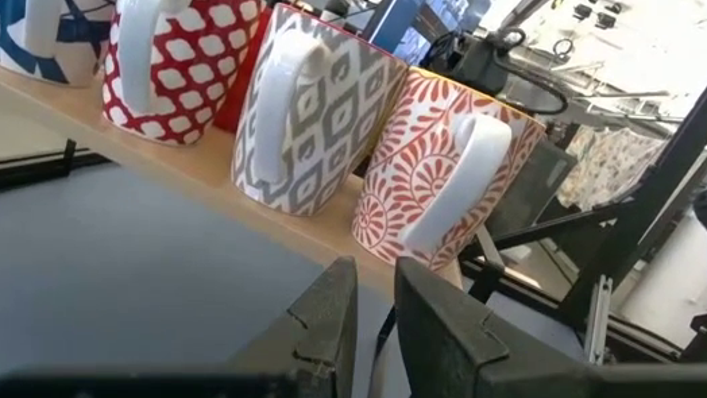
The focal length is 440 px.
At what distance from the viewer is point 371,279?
0.805 feet

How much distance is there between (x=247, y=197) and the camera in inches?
10.16

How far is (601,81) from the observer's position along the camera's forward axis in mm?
3531

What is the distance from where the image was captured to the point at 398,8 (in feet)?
3.065

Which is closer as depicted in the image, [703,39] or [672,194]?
[672,194]

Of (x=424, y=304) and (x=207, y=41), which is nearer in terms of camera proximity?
(x=424, y=304)

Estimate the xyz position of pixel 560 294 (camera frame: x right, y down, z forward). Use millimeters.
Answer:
(376, 174, 805)

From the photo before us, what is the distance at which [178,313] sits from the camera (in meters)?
0.356

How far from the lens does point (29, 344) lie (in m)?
0.268

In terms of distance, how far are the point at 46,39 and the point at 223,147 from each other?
0.129 m

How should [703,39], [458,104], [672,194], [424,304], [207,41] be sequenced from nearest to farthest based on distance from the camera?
[424,304], [458,104], [207,41], [672,194], [703,39]

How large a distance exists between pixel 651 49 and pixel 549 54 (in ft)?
2.295

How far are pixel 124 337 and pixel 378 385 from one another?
0.211 meters

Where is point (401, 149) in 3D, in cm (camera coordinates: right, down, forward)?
(2.6, -2.8, 24.4)

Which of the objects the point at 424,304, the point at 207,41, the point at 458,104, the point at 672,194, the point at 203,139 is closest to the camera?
the point at 424,304

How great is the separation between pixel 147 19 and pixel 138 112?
5.9 centimetres

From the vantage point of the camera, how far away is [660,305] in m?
3.122

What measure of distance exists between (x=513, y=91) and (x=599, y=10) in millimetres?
3563

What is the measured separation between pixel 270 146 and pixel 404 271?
0.152 m

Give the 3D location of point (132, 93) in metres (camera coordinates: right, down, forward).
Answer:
(-0.129, -0.062, 0.249)

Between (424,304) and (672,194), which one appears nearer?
(424,304)

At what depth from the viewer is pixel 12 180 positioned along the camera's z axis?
41.3 centimetres

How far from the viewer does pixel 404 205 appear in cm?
24.5
